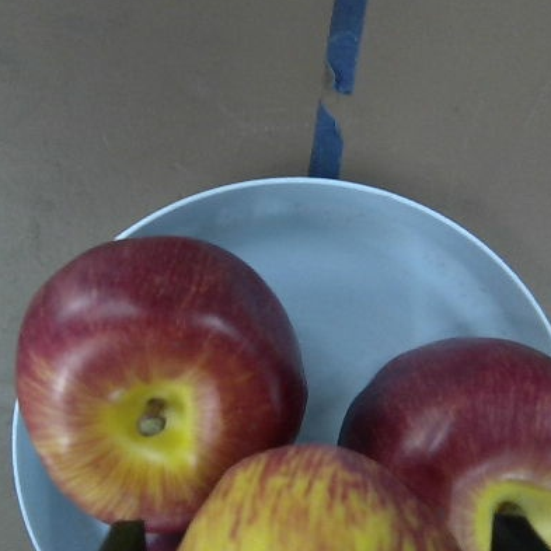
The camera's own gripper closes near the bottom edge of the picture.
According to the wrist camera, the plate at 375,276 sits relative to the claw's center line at 6.2 centimetres up.
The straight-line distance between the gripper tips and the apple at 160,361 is 5.9 centimetres.
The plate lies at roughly 21.1 centimetres from the camera.
